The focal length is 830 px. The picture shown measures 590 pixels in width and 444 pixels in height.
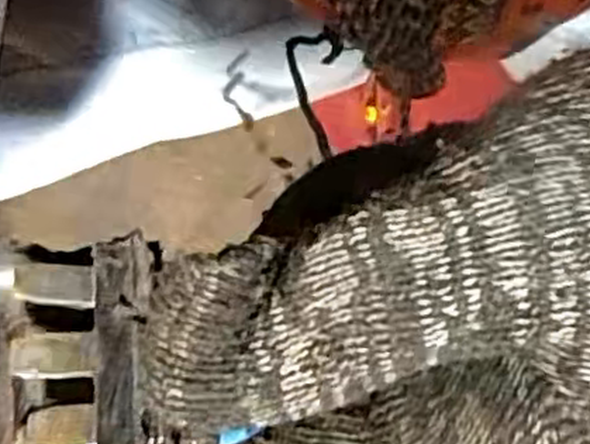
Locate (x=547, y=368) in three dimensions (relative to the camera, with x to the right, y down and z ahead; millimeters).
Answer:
(36, 21, 114)

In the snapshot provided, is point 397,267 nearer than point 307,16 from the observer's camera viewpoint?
Yes

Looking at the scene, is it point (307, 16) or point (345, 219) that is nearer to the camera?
point (345, 219)

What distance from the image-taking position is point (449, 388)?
11.9cm

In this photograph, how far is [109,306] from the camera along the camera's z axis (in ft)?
0.413

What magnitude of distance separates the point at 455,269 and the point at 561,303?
0.015 m

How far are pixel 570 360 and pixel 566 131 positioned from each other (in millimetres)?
32

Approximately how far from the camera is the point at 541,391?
0.371 feet

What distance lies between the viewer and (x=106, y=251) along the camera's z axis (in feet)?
0.426

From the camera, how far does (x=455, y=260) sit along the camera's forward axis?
11.0cm

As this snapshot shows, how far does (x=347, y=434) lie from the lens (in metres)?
0.123

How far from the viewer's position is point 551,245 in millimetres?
108

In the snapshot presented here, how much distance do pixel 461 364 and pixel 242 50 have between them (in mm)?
318

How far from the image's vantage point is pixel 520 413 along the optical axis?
0.113 metres

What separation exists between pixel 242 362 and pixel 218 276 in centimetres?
1.3

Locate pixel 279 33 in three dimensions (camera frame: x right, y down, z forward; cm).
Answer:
(-0.7, -9.4, 41.8)

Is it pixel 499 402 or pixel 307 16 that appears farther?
pixel 307 16

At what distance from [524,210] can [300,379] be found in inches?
1.55

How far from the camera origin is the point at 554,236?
0.352 ft

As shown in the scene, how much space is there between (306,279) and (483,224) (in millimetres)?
25

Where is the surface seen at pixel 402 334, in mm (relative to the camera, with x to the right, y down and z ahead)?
(15, 16, 113)
